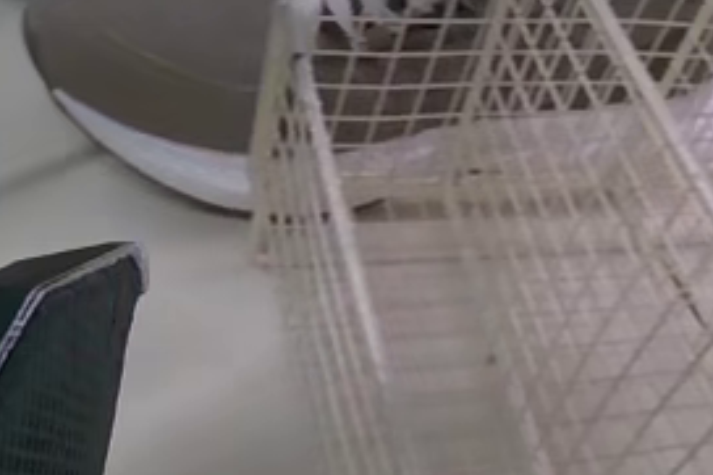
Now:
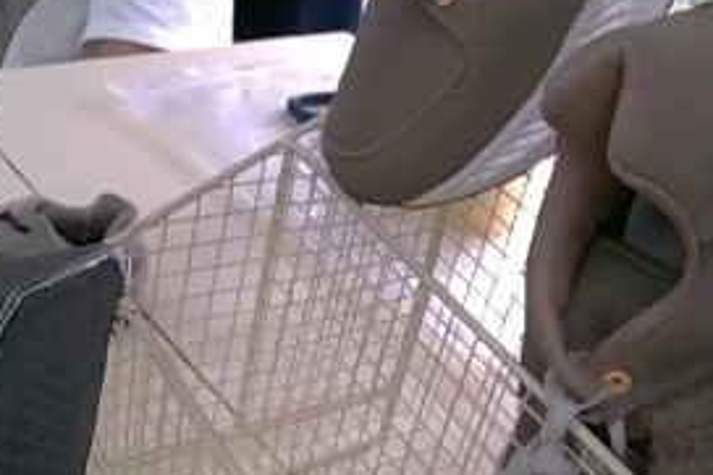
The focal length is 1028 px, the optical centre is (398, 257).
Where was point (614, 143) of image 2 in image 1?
out of view
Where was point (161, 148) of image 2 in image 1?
out of view
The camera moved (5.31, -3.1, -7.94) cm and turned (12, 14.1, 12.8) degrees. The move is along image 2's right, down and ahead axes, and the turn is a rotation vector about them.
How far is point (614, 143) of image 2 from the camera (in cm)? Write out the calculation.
Match in image 1: out of view, so can't triangulate
Depth ≈ 21.4 cm
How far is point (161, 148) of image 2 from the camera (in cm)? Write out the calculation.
Match in image 1: out of view, so can't triangulate
Depth ≈ 68.4 cm
